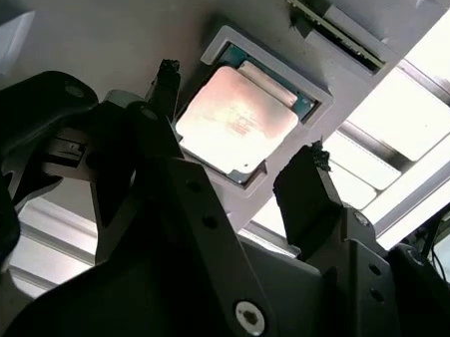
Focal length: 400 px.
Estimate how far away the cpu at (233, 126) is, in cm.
18.3
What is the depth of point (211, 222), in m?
0.081
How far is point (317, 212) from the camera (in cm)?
12.6
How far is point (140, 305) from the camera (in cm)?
6.6
